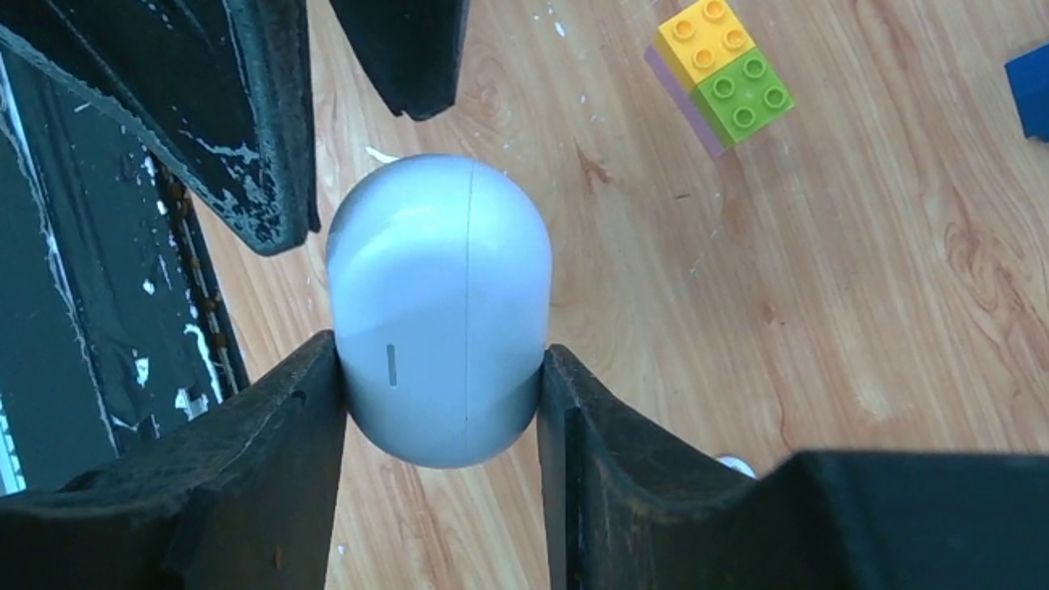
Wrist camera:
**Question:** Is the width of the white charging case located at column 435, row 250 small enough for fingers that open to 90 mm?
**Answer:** yes

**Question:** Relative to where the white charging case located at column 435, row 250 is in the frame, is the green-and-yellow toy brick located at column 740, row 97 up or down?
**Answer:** up

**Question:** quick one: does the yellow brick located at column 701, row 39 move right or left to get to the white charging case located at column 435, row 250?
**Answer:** left

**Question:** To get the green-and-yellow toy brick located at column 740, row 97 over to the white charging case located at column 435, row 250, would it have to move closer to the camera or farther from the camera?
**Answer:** closer

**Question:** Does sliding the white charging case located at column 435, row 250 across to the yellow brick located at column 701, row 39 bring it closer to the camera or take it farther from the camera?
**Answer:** farther

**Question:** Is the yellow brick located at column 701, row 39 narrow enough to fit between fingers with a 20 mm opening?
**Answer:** no

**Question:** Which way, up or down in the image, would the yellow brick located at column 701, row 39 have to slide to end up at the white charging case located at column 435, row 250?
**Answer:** down

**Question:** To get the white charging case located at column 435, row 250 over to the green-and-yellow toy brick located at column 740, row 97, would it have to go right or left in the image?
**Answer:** right

